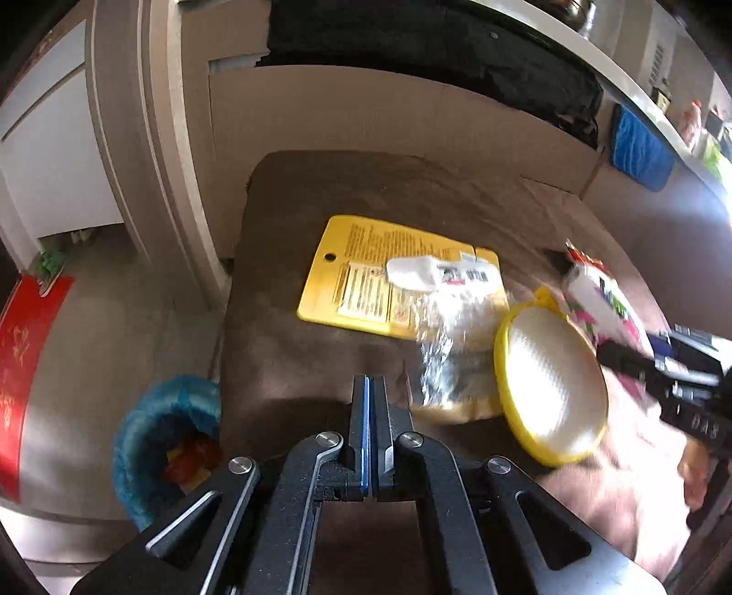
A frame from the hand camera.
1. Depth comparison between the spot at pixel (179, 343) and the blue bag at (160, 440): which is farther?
The spot at pixel (179, 343)
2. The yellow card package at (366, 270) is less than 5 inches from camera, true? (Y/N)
N
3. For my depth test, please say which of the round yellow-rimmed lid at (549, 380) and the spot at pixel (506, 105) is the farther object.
The spot at pixel (506, 105)
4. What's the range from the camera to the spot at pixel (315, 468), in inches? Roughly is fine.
3 inches
